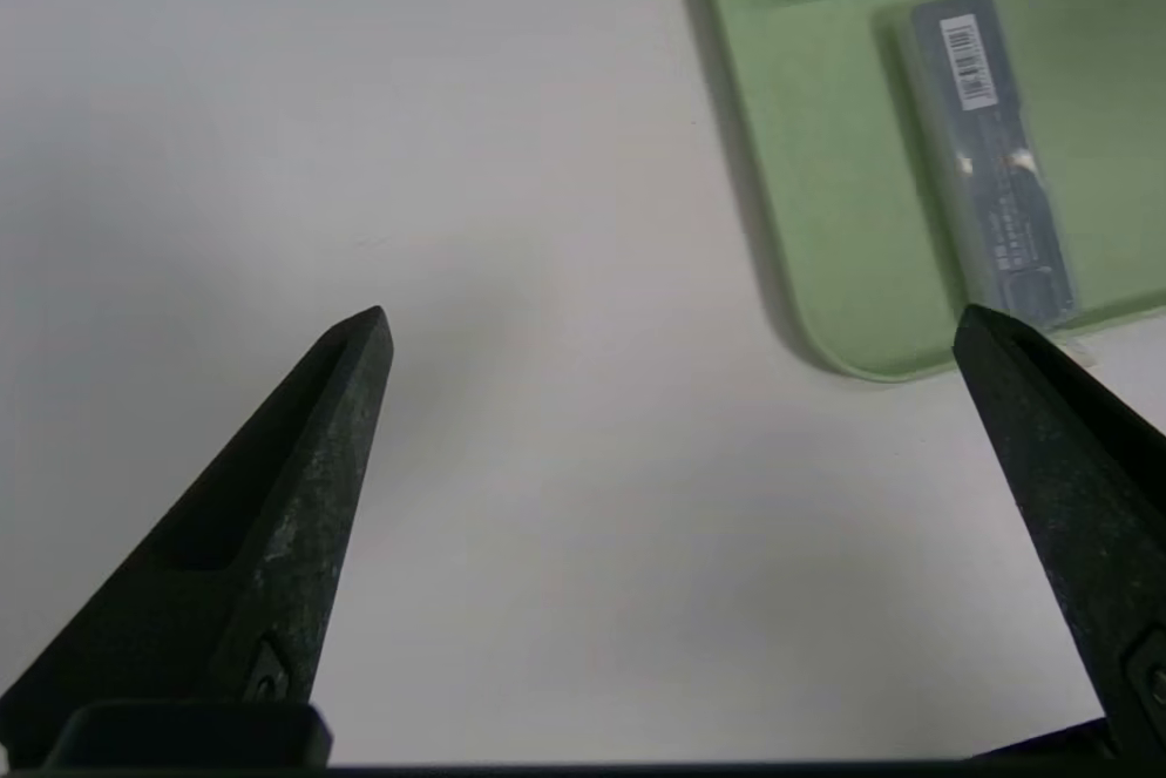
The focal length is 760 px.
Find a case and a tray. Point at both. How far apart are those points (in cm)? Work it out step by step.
Case: pixel (985, 156), depth: about 27.1 cm
Tray: pixel (848, 247), depth: about 28.2 cm
Offset in the image plane: about 5.6 cm
Depth offset = 28.2 - 27.1 = 1.1 cm
Straight-line distance = sqrt(offset in the image plane^2 + depth offset^2) = sqrt(5.6^2 + 1.1^2) = 5.7 cm
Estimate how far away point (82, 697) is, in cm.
6.2
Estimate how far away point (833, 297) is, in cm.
28.1
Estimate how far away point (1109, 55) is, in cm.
29.1
